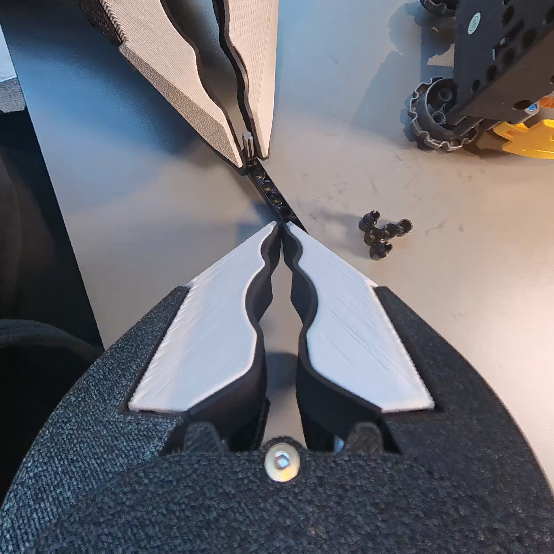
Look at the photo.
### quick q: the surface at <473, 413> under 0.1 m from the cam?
Yep

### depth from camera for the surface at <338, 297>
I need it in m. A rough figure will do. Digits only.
0.09

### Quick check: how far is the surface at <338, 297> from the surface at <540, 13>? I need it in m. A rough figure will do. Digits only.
0.11

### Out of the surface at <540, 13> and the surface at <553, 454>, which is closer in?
surface at <540, 13>

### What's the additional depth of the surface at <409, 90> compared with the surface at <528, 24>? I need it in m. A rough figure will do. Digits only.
0.08

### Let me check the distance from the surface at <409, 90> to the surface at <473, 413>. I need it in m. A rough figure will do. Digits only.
0.18

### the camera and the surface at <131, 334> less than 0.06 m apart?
Nope

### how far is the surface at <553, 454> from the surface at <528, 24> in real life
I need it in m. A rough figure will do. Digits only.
0.18

